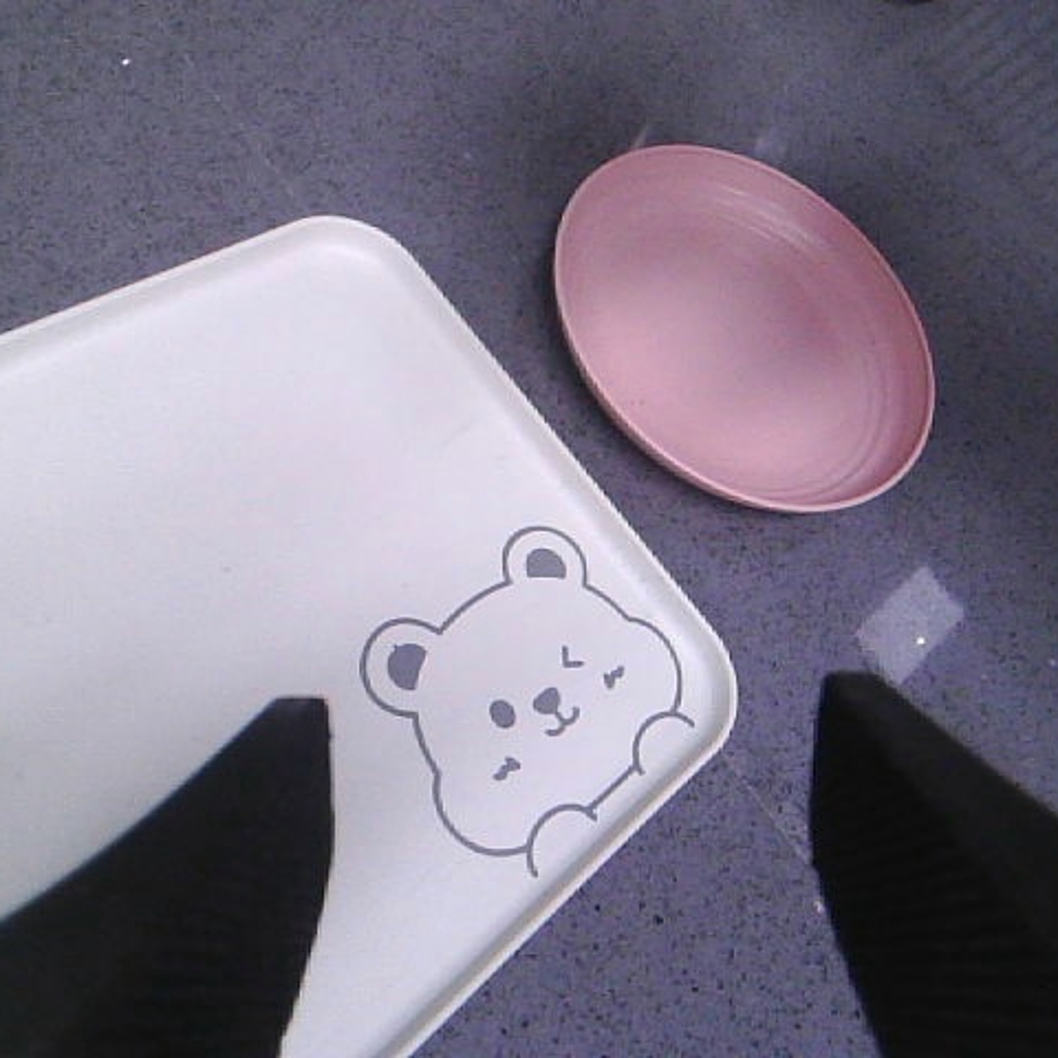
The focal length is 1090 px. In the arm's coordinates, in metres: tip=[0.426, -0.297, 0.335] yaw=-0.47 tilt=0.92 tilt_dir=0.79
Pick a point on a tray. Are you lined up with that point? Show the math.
Tray: at (232, 486)
Spot straight below the gripper: (224, 950)
Offset right in the picture: about -0.019 m
Offset up in the picture: about 0.153 m
Picture right, in the arm's axes = (cos(yaw), sin(yaw)) = (cos(-0.47), sin(-0.47)) = (0.892, -0.453)
Picture up, in the arm's axes = (-sin(yaw), cos(yaw)) = (0.453, 0.892)
Move = offset right * picture right + offset up * picture up = -0.019 * (0.892, -0.453) + 0.153 * (0.453, 0.892) = (0.052, 0.145) m
Target = tip + move = (0.426, -0.297) + (0.052, 0.145) = (0.478, -0.152) m
Distance to move = sqrt(0.052^2 + 0.145^2) = 0.154 m
Lined up (within 0.02 m)? 0.154 >= 0.02, so no
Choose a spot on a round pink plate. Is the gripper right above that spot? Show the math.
Round pink plate: at (741, 329)
Spot straight below the gripper: (224, 950)
Offset right in the picture: about 0.204 m
Offset up in the picture: about 0.285 m
Picture right, in the arm's axes = (cos(yaw), sin(yaw)) = (cos(-0.47), sin(-0.47)) = (0.892, -0.453)
Picture up, in the arm's axes = (-sin(yaw), cos(yaw)) = (0.453, 0.892)
Move = offset right * picture right + offset up * picture up = 0.204 * (0.892, -0.453) + 0.285 * (0.453, 0.892) = (0.311, 0.162) m
Target = tip + move = (0.426, -0.297) + (0.311, 0.162) = (0.737, -0.135) m
Distance to move = sqrt(0.311^2 + 0.162^2) = 0.351 m
Lined up (within 0.02 m)? 0.351 >= 0.02, so no
